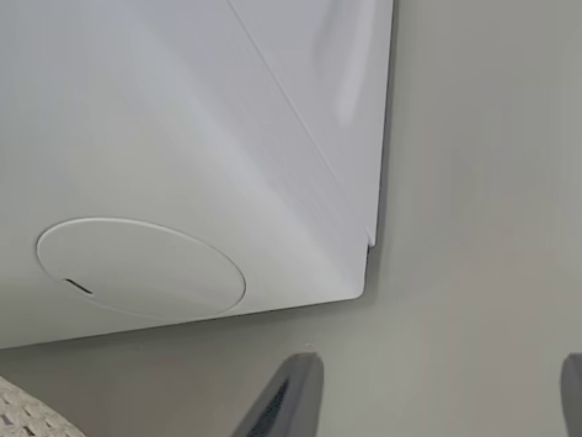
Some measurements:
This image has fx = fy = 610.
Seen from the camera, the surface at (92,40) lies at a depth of 8.4in.
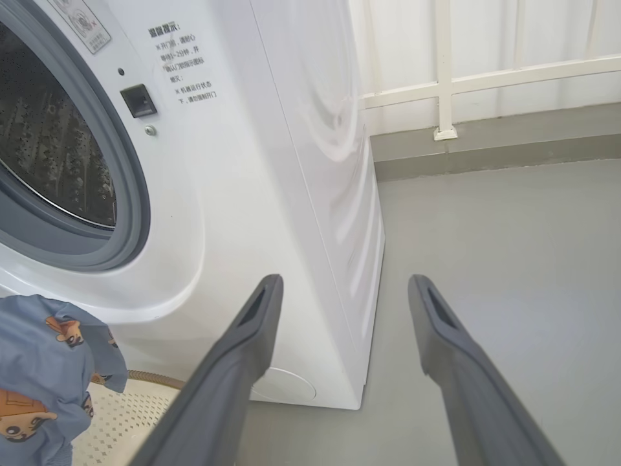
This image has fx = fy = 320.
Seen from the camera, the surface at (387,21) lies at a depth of 31.5in.
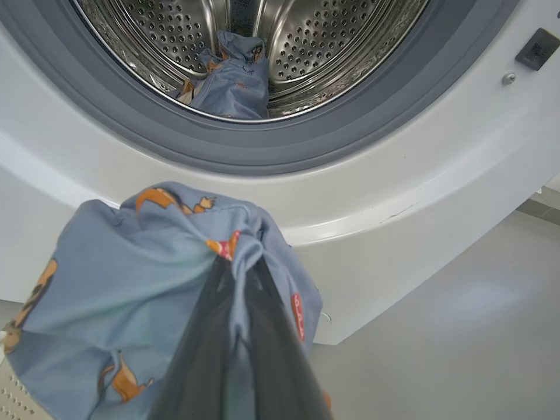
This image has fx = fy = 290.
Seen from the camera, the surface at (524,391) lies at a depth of 23.2in.
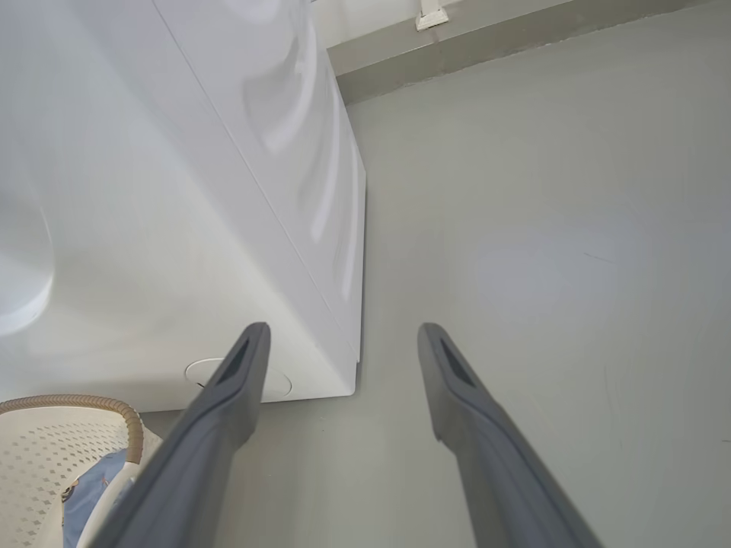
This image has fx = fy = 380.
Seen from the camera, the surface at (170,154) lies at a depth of 6.6in.
